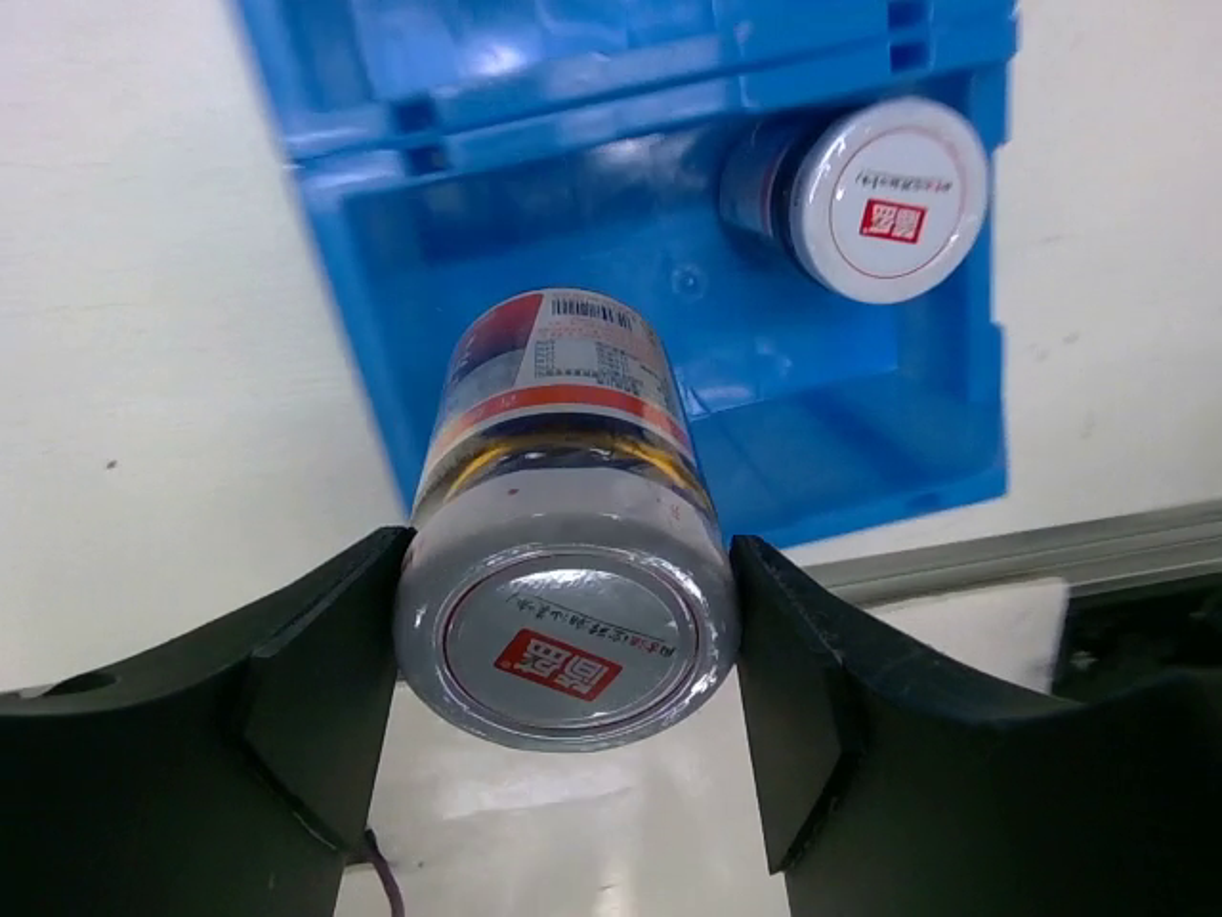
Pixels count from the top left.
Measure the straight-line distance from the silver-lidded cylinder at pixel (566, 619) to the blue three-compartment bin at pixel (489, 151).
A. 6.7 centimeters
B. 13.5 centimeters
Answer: B
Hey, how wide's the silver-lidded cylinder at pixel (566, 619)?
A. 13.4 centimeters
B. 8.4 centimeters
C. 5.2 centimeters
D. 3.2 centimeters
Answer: C
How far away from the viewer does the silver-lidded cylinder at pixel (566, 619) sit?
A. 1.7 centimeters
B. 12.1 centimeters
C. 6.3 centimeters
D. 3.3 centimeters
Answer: B
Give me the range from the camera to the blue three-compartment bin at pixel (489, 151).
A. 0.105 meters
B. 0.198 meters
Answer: B
